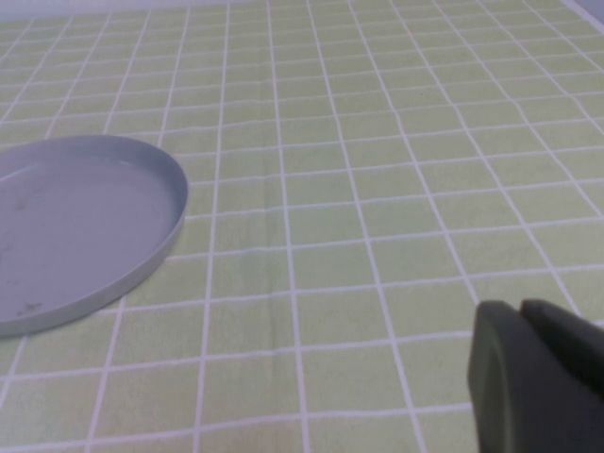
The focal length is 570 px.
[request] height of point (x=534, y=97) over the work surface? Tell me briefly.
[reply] Relative to the work surface, the height of point (x=534, y=97) is 0.000 meters.
